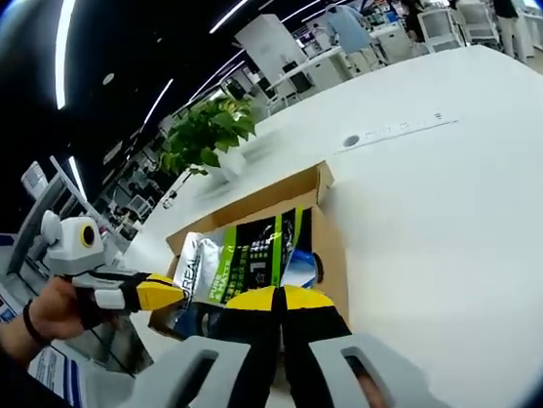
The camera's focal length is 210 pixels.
Along the camera's viewing axis, the pouch at (249, 254) is 17 centimeters out.
Of the wide white table at (434, 210) and the box at (269, 194), the camera is closer to the wide white table.
Measured from the camera, the point at (155, 322) is 26 centimeters away.
From the pouch at (249, 254) to the wide white table at (434, 210) it is 23 centimeters.
From where the picture was taken, the point at (298, 276) is about 21 centimeters away.
